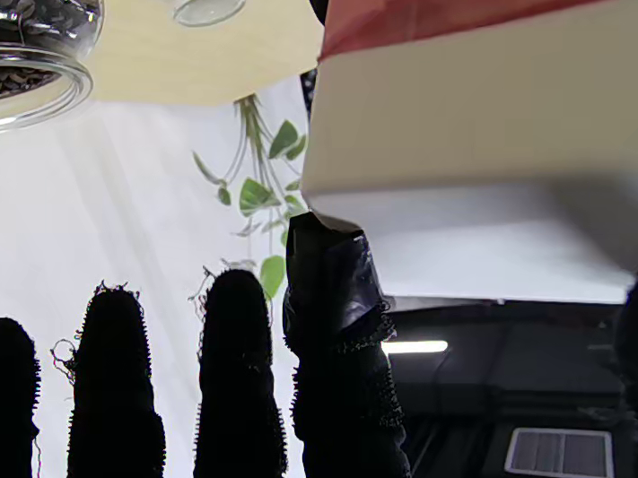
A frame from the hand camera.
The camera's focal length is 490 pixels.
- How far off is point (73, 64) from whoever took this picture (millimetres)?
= 181
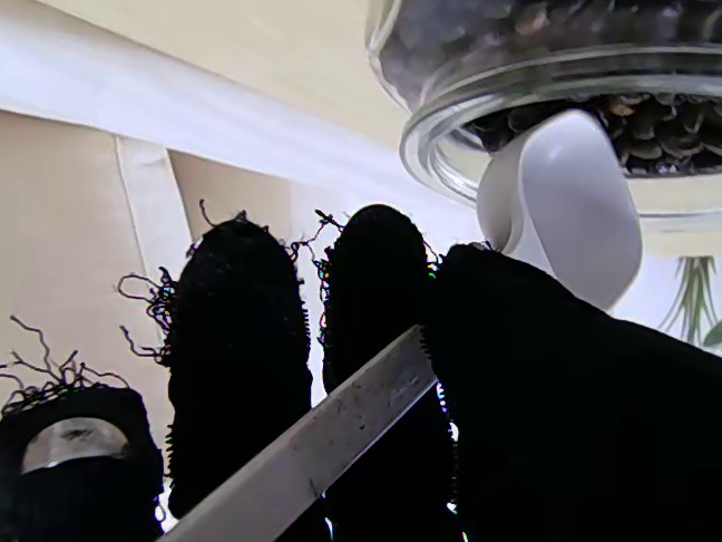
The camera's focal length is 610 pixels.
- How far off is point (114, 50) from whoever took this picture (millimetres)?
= 398
